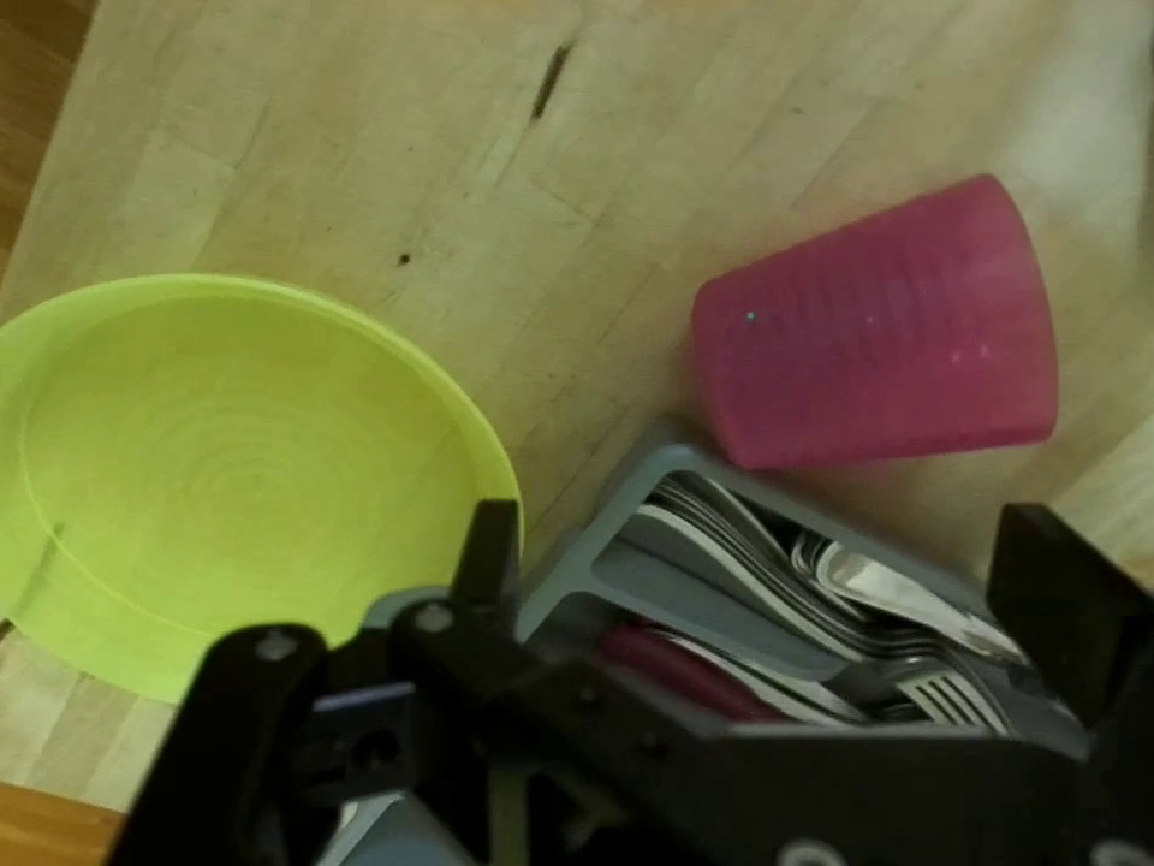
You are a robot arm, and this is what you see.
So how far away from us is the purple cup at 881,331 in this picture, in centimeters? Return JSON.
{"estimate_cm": 19.8}
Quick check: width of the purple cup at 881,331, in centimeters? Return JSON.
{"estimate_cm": 6.0}
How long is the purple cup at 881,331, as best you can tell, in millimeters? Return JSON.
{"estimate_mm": 86}
